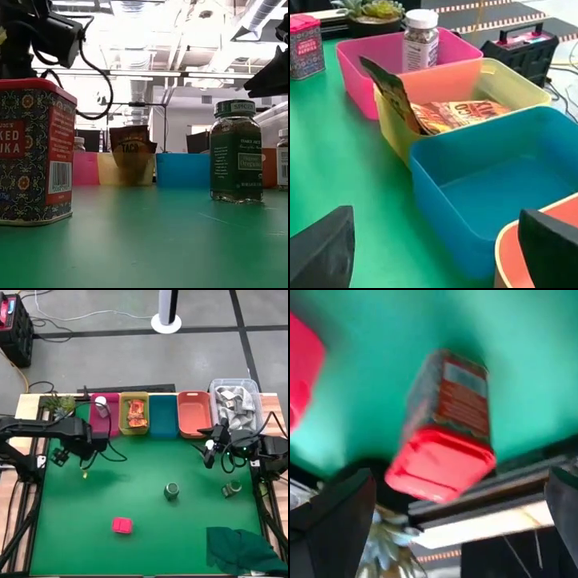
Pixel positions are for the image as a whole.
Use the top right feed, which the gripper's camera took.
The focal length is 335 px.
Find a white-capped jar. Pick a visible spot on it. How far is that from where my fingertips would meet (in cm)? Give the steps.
Where the fingertips would meet: pixel (441, 219), depth ≈ 10.9 cm
White-capped jar: pixel (422, 40), depth ≈ 46.4 cm
Ahead = object depth - fingertip depth = 46.4 - 10.9 = 35.5 cm
Right of the fingertips ≈ 0.8 cm
Down from the fingertips ≈ -18.8 cm
Straight-line distance = √(ahead² + right² + down²) = √(35.5² + 0.8² + (-18.8)²) = 40.2 cm
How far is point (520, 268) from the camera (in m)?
0.266
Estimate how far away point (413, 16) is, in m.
0.456
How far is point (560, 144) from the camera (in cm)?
37.2
